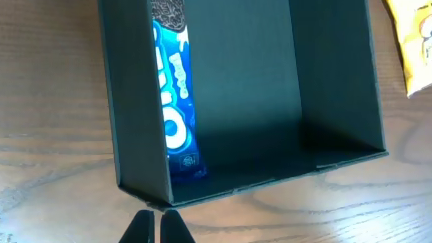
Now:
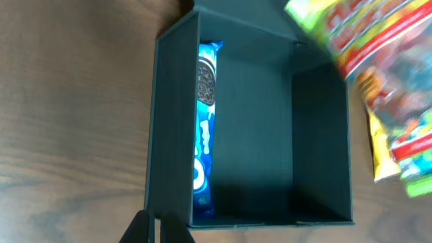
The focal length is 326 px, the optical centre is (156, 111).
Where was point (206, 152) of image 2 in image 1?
[184, 96]
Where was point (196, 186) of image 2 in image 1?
[176, 145]
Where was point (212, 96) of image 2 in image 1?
[181, 18]
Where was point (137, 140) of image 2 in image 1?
[92, 96]
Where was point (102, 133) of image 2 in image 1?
[40, 95]
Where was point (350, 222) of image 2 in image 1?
[383, 152]
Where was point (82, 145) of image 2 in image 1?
[15, 116]
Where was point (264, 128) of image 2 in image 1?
[259, 52]
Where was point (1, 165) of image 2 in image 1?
out of view
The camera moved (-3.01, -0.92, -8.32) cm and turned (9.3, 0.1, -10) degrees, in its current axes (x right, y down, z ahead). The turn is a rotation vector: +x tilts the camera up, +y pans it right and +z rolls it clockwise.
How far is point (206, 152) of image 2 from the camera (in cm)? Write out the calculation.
Match in image 1: (184, 96)
Lens distortion: small
Without the rotation = (184, 96) rotated by (-9.3, -0.1, 10) degrees = (181, 154)
Shift in x = 181 - 206 = -25 px
Pixels from centre = 181 - 156 = 25 px
Depth = (focal length × move right - pixels from centre × move ahead) / shift = (326 × (-3.01) - 25 × (-8.32)) / (-25) = (-981.26 - (-208)) / (-25) = -773.26 / (-25) = 30.9 cm
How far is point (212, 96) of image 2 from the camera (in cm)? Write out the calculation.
Match in image 1: (181, 18)
Lens distortion: small
Without the rotation = (181, 18) rotated by (-9.3, -0.1, 10) degrees = (190, 78)
Shift in x = 190 - 212 = -22 px
Pixels from centre = 190 - 156 = 34 px
Depth = (focal length × move right - pixels from centre × move ahead) / shift = (326 × (-3.01) - 34 × (-8.32)) / (-22) = (-981.26 - (-282.88)) / (-22) = -698.38 / (-22) = 31.7 cm
